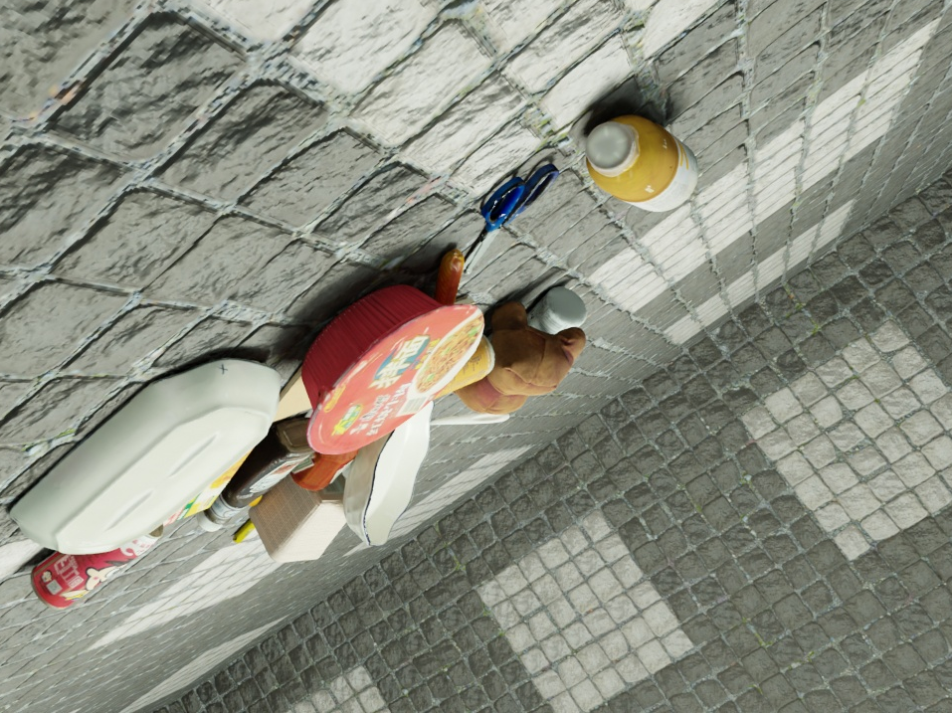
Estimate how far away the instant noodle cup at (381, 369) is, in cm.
82.1
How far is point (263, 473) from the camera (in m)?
1.006
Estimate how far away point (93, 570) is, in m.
0.881
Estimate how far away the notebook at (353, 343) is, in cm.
93.9
